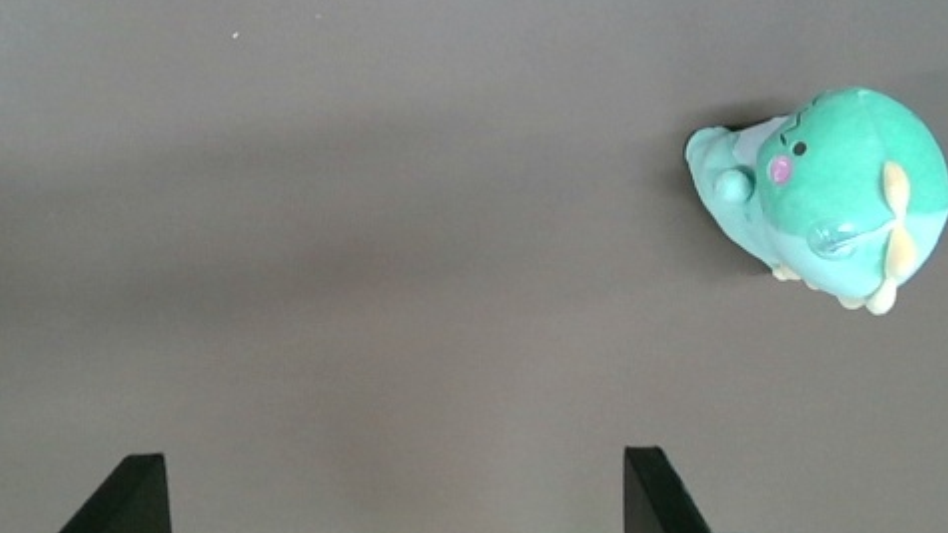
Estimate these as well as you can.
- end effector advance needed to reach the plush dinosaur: 10.6 inches
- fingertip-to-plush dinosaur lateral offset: right by 9.0 inches
